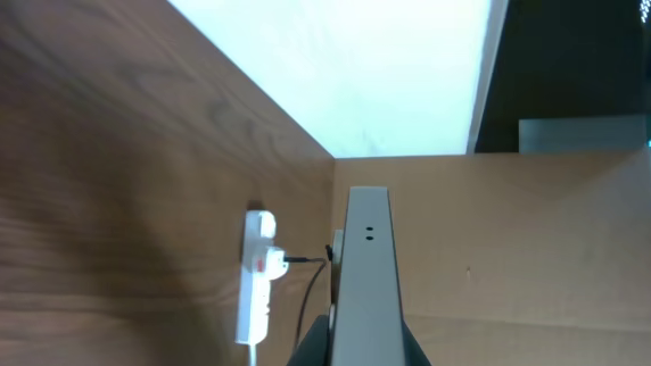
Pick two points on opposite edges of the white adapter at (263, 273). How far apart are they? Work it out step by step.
Physical span: about 20.8 cm
Endpoints: (258, 341), (269, 212)
Apparent span = sqrt((269 - 258)^2 + (341 - 212)^2) = 129 px
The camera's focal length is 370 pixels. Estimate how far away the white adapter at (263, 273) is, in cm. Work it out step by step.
Depth = focal length * physical span / apparent span = 370 * 20.8 / 129 = 59.7 cm
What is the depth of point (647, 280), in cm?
79.2
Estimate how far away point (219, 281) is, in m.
0.53
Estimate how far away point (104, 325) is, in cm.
34.4
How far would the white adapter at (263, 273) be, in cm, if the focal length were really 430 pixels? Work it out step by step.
Depth = focal length * physical span / apparent span = 430 * 20.8 / 129 = 69.3 cm
